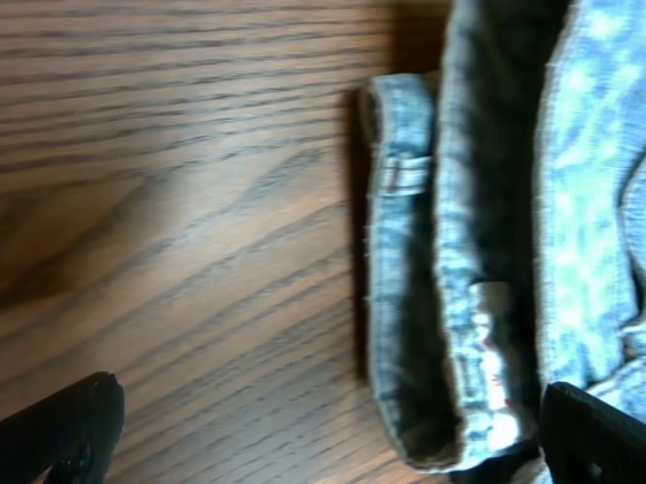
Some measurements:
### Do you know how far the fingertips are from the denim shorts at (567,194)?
8.4 centimetres

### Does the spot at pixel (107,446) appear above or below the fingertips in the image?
below

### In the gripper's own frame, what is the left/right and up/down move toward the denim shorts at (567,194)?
right 6.5 centimetres / up 3.1 centimetres

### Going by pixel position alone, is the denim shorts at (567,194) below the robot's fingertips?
no

